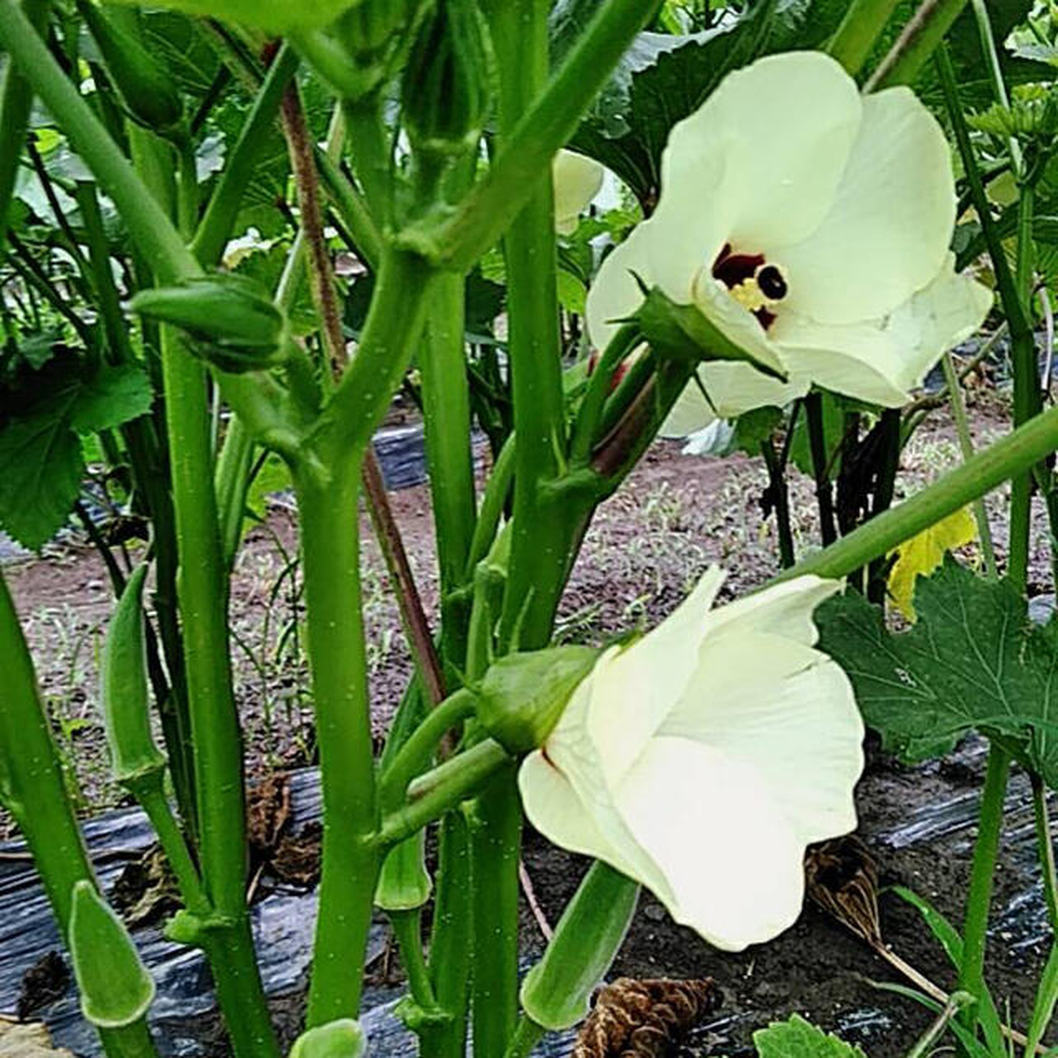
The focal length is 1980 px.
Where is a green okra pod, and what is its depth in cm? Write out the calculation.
Pixel: (129, 690)
Endpoints: (129, 577), (131, 782)
Apparent size = √((131 − 129)² + (782 − 577)²) = 205 px
Actual size ≈ 6.2 cm
Distance from the camera = focal length × actual size ÷ apparent size = 1980 × 6.2 ÷ 205 = 59.9 cm
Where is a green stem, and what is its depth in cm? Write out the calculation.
Pixel: (339, 738)
Endpoints: (334, 470), (344, 1015)
Apparent size = √((344 − 334)² + (1015 − 470)²) = 545 px
Actual size ≈ 12.6 cm
Distance from the camera = focal length × actual size ÷ apparent size = 1980 × 12.6 ÷ 545 = 45.8 cm
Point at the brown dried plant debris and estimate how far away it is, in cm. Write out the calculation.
Pixel: (643, 1017)
Endpoints: (574, 1047), (718, 991)
Apparent size = √((718 − 574)² + (1047 − 991)²) = 155 px
Actual size ≈ 6.1 cm
Distance from the camera = focal length × actual size ÷ apparent size = 1980 × 6.1 ÷ 155 = 77.9 cm
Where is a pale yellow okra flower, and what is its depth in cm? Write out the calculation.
Pixel: (802, 240)
Endpoints: (680, 435), (891, 88)
Apparent size = √((891 − 680)² + (435 − 88)²) = 406 px
Actual size ≈ 8.9 cm
Distance from the camera = focal length × actual size ÷ apparent size = 1980 × 8.9 ÷ 406 = 43.4 cm
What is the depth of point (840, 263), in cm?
44.0
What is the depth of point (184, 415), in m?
0.546
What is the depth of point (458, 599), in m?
0.546
